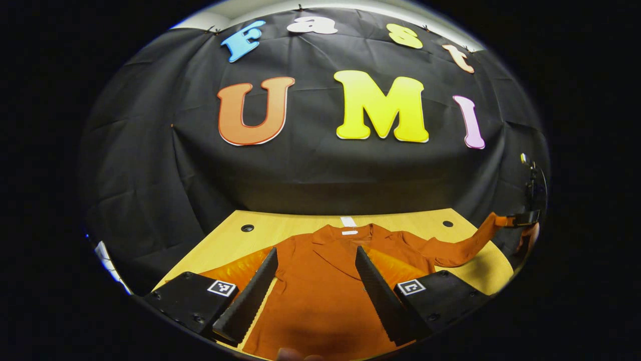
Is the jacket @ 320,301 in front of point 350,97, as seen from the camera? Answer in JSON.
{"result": true}

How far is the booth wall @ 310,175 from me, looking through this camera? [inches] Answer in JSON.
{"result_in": 22.4}

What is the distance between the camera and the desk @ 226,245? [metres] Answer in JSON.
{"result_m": 0.451}

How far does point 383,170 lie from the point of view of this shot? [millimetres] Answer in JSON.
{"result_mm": 546}

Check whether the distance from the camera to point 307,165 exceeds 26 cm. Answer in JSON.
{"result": true}

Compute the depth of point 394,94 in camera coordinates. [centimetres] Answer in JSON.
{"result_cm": 44.2}

